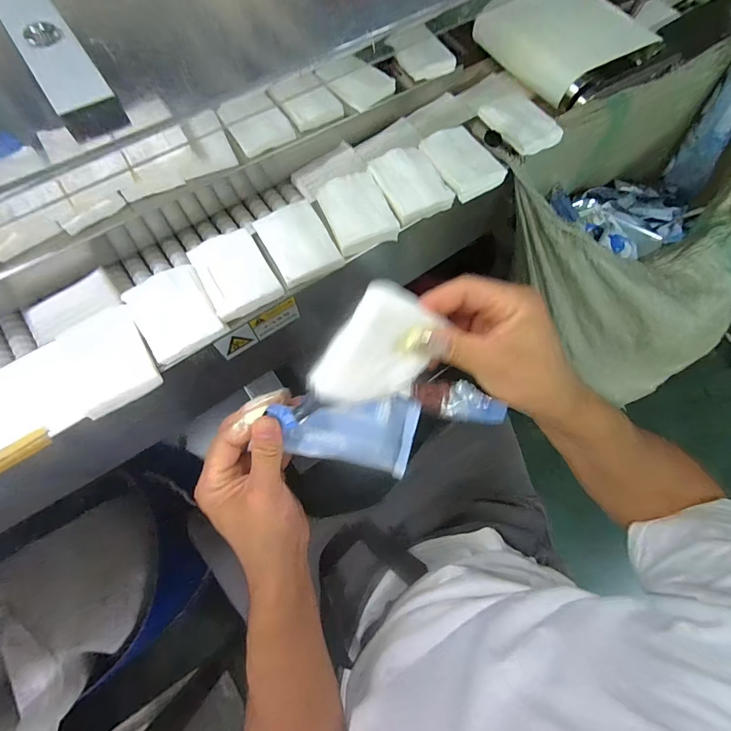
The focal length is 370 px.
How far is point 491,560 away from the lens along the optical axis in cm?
43.6

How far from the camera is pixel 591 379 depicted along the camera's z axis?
0.862 m

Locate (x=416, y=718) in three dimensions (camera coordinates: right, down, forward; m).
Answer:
(0.036, 0.247, 0.259)

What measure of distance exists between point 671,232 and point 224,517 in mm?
947

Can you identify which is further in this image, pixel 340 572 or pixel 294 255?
pixel 340 572

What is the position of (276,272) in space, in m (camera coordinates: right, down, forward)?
(-0.099, -0.104, 0.408)

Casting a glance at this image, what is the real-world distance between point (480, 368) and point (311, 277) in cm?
22.6

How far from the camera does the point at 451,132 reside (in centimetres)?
48.2

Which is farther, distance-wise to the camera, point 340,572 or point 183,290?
point 340,572

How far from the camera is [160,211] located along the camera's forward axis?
532 mm

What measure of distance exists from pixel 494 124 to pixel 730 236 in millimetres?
586

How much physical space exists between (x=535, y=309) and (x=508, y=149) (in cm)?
34.1

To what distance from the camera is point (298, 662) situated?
0.956ft

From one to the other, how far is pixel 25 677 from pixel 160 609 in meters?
0.497

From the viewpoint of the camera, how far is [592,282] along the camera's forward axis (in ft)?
2.057

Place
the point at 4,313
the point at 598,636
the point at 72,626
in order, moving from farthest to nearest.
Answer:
the point at 72,626 → the point at 4,313 → the point at 598,636

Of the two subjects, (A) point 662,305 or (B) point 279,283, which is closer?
(B) point 279,283

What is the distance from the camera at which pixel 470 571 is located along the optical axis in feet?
1.364

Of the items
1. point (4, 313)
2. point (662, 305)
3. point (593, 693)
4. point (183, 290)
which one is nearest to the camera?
point (593, 693)

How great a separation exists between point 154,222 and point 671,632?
2.241ft

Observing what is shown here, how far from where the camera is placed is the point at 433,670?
0.952 ft

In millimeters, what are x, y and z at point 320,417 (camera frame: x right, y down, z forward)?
(-39, 45, 322)

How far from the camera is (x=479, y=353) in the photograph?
0.907 feet
